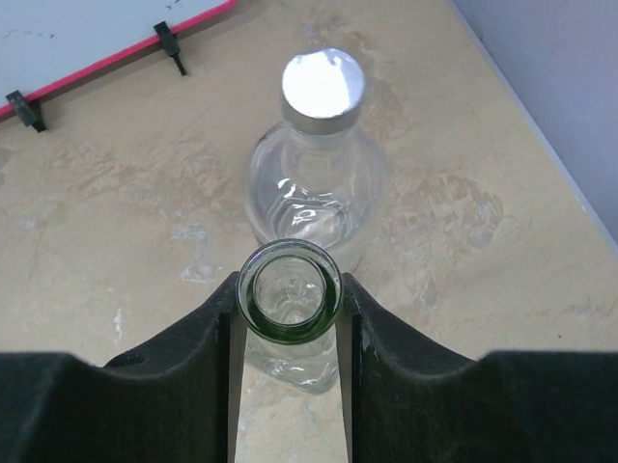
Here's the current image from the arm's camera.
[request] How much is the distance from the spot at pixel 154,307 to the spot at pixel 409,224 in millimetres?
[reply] 243
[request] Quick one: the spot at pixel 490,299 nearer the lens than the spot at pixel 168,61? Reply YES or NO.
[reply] YES
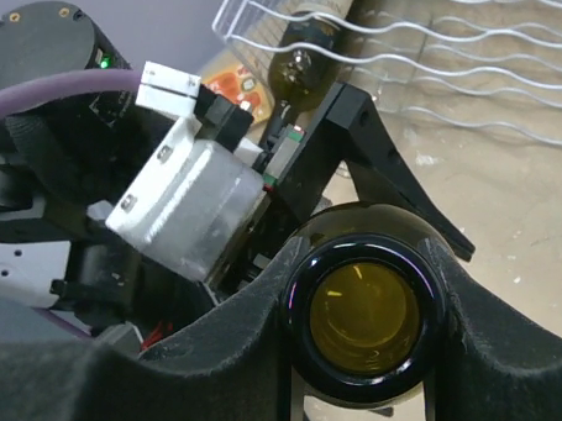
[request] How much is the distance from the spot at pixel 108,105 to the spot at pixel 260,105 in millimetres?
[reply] 438
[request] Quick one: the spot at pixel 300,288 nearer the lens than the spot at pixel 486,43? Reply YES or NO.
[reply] YES
